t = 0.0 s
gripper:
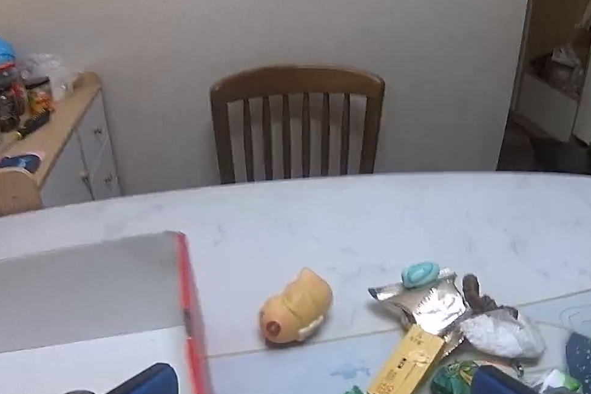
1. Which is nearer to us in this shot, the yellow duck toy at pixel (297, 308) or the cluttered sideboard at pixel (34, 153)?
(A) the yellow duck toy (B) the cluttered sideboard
(A) the yellow duck toy
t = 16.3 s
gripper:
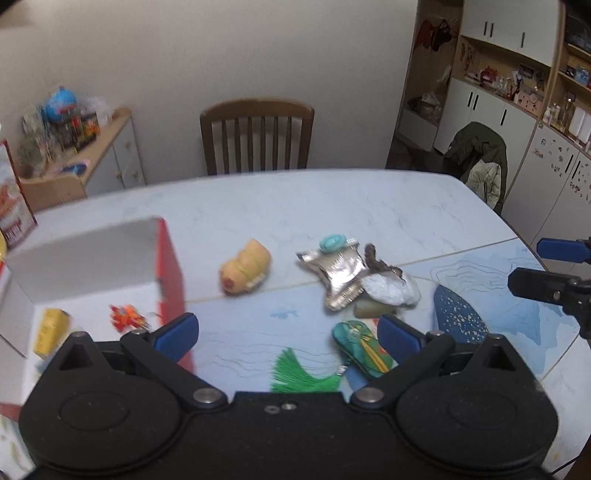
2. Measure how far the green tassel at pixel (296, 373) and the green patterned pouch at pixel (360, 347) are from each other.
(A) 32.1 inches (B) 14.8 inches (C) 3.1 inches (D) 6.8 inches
(C) 3.1 inches
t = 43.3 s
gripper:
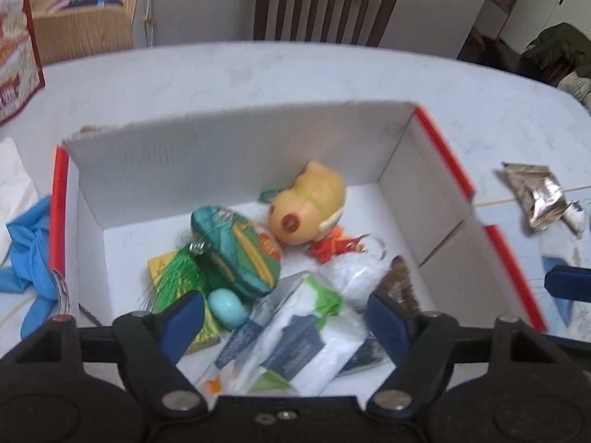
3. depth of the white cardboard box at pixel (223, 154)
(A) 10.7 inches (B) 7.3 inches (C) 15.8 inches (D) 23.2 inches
(A) 10.7 inches
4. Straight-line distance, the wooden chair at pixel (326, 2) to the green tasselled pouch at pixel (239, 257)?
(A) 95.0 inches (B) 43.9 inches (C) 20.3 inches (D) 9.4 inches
(B) 43.9 inches
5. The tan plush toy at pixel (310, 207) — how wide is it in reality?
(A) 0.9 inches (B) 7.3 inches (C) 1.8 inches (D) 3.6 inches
(C) 1.8 inches
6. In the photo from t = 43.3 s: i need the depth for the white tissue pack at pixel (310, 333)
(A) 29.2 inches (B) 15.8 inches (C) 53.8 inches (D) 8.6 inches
(D) 8.6 inches
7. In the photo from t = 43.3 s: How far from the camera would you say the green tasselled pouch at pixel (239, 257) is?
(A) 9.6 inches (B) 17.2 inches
(A) 9.6 inches
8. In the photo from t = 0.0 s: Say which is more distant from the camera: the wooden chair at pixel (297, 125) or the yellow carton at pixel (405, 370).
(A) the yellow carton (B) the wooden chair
(B) the wooden chair
